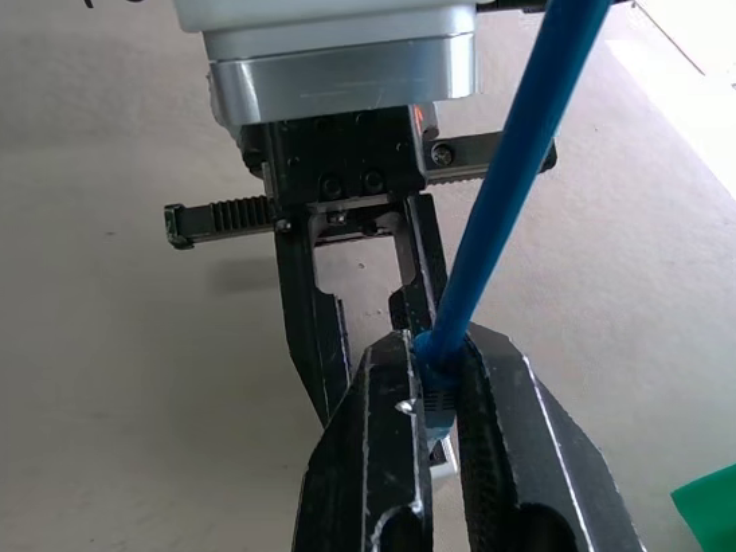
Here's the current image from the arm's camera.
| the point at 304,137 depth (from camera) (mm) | 124 |
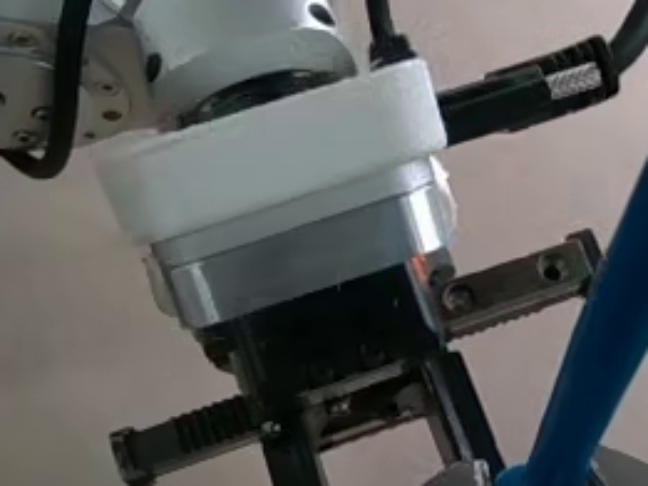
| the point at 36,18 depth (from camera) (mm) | 228 |
